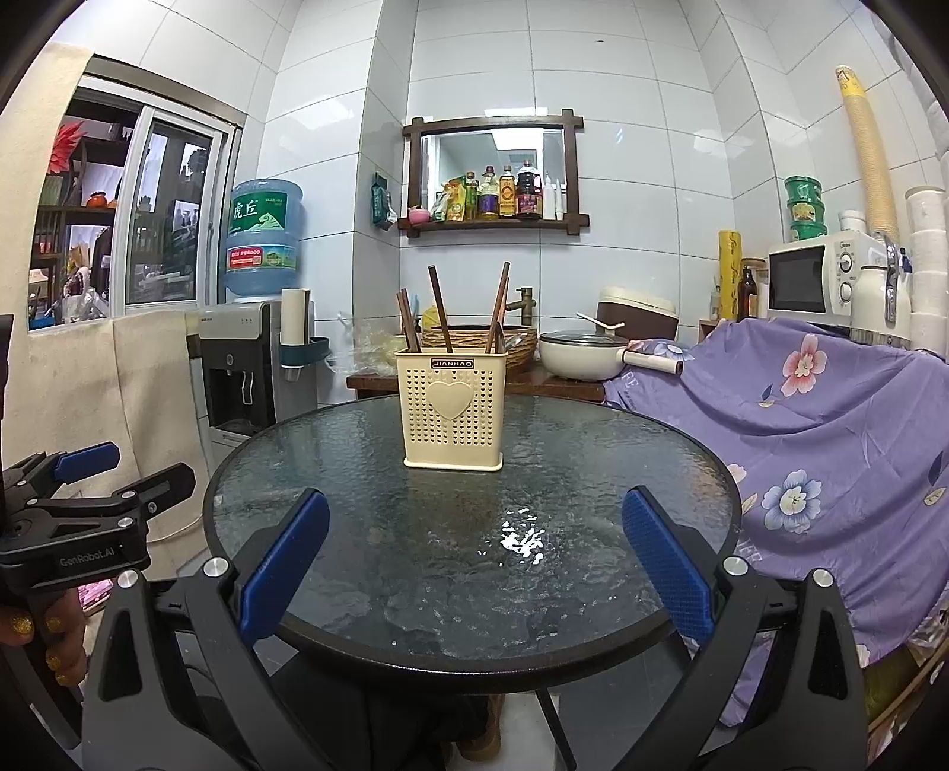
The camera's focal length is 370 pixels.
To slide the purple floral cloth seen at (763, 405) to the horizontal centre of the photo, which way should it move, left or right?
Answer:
left
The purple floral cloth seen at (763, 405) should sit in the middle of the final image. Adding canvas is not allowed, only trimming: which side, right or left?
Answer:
left
